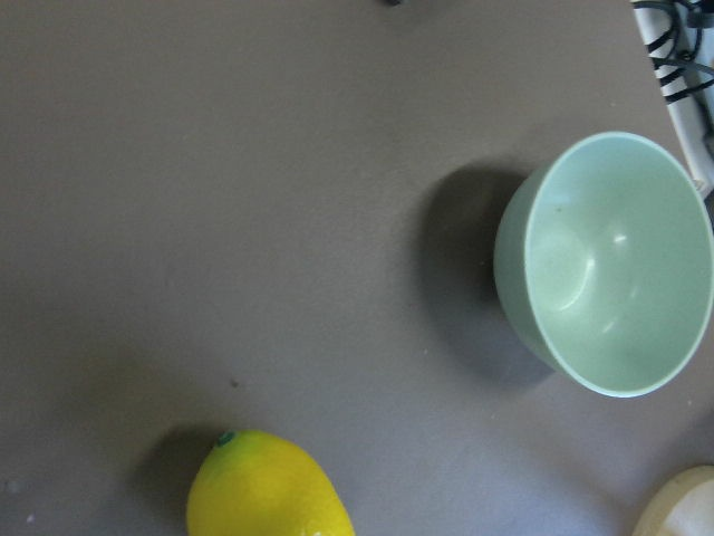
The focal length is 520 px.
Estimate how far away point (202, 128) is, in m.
0.236
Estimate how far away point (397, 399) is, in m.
0.272
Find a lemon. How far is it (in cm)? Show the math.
Pixel: (259, 486)
Edges: (193, 482), (330, 482)
Size in the image = 330 - 193 = 137 px
Real size ≈ 5.4 cm
Distance from the camera = focal length * real size / size in the image = 520 * 5.4 / 137 = 20.5 cm
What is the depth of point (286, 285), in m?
0.250
